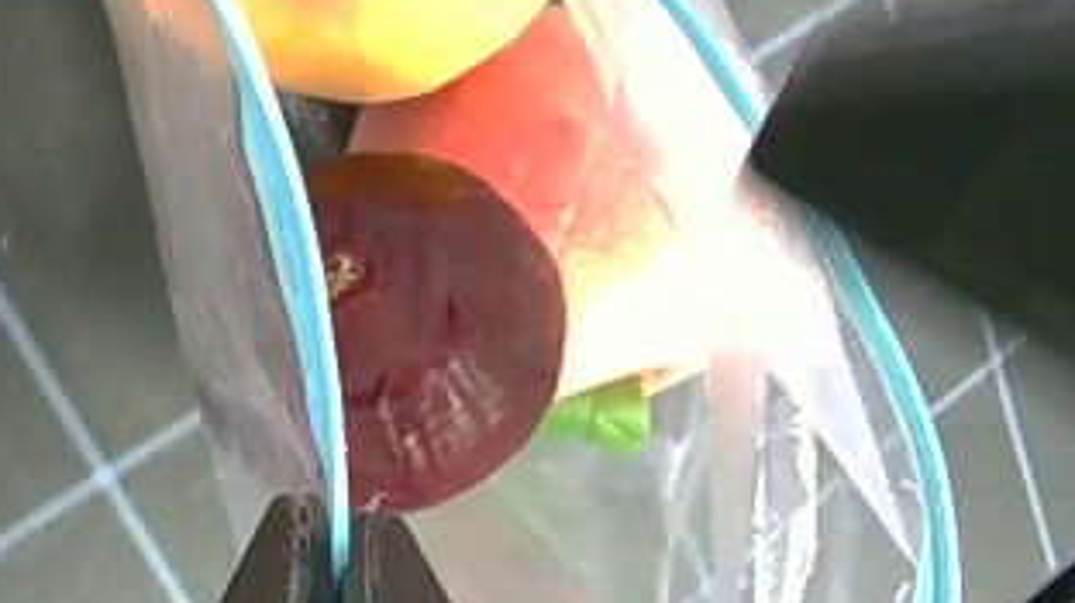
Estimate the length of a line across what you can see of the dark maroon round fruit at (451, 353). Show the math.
True size ≈ 4.6 cm
Edge pixels: (424, 161), (470, 488)
Size in the image = sqrt((470 - 424)^2 + (488 - 161)^2) = 330 px
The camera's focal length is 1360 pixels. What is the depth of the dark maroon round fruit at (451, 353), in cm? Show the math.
Depth = focal length * true size / size in the image = 1360 * 4.6 / 330 = 19.0 cm
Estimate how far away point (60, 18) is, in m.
0.24
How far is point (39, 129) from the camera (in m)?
0.24
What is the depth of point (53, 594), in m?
0.26
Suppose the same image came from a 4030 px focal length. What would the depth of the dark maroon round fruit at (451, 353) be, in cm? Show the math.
Depth = focal length * true size / size in the image = 4030 * 4.6 / 330 = 56.2 cm
